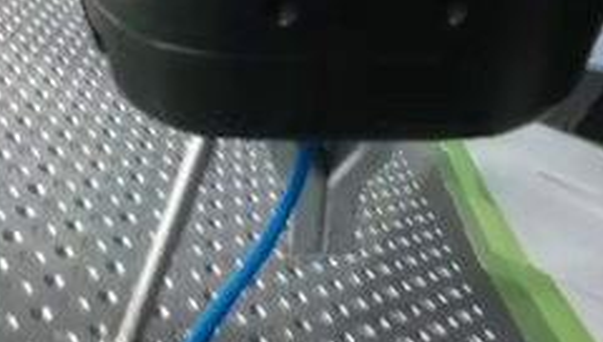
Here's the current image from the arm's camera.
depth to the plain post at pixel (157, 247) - 9.2 in.
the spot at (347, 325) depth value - 12.9 in.
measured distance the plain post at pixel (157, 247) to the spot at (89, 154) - 5.9 in.
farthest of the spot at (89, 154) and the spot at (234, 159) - The spot at (234, 159).
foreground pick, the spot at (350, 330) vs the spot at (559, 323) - The spot at (350, 330).
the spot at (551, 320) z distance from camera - 16.3 in.
